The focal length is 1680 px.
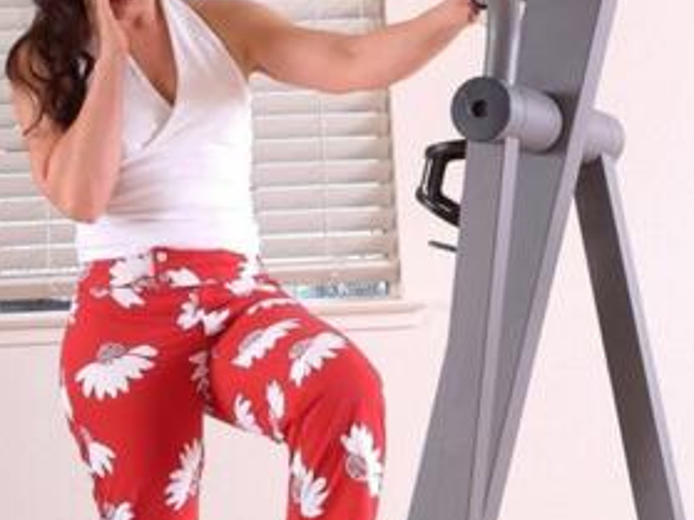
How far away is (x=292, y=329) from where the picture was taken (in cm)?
206

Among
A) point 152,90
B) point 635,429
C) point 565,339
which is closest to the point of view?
point 635,429

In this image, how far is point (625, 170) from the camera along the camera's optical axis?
310cm

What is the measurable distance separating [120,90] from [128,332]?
305 mm

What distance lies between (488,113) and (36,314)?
160 cm

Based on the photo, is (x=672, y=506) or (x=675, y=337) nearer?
(x=672, y=506)

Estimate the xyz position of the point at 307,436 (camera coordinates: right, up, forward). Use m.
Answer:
(-0.05, -0.20, 1.96)

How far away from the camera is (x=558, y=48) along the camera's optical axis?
170 cm

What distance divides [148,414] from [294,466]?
0.74ft

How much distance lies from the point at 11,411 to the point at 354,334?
62 cm

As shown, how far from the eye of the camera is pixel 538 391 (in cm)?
305

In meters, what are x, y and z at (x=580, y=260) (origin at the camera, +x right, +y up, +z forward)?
(0.42, 0.00, 3.07)

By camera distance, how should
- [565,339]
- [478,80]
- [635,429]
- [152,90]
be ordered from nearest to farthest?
[478,80] < [635,429] < [152,90] < [565,339]

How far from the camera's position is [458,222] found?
1643 millimetres

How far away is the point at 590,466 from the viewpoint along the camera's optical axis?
3.06 meters

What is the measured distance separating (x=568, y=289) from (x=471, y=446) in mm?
1546

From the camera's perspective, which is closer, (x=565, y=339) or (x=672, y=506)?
(x=672, y=506)

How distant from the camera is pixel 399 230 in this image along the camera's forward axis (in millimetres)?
3050

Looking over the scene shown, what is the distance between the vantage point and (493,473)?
1.61 m

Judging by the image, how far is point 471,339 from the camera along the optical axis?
1575mm

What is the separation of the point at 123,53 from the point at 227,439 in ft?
3.53

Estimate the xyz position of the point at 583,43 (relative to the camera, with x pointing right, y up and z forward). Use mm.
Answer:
(235, 216, 1681)

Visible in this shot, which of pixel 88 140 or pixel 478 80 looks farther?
pixel 88 140
